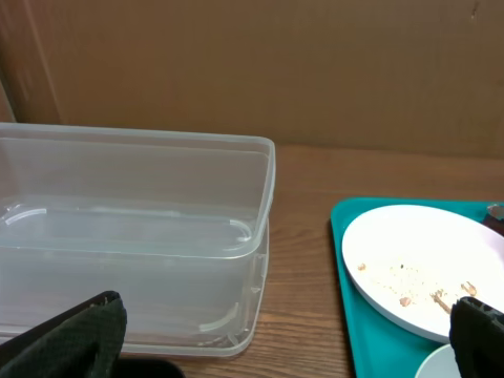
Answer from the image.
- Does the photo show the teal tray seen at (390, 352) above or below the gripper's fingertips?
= below
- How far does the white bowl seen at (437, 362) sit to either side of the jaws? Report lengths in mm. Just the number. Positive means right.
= 102
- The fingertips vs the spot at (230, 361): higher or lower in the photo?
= higher
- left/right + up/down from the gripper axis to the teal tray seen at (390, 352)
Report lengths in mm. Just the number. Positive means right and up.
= (79, -160)
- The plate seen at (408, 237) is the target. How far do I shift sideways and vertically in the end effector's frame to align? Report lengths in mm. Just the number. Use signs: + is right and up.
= (133, -143)
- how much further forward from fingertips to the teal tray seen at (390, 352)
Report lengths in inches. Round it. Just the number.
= 4
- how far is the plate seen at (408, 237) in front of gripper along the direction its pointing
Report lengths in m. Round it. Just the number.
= 0.25
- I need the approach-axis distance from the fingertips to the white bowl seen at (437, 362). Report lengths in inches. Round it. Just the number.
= 3
